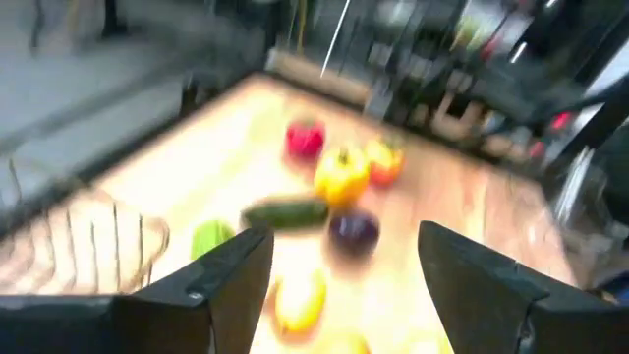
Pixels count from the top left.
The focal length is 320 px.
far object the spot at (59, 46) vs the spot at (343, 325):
the spot at (59, 46)
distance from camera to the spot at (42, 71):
213.1 centimetres
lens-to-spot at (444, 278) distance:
8.7 centimetres
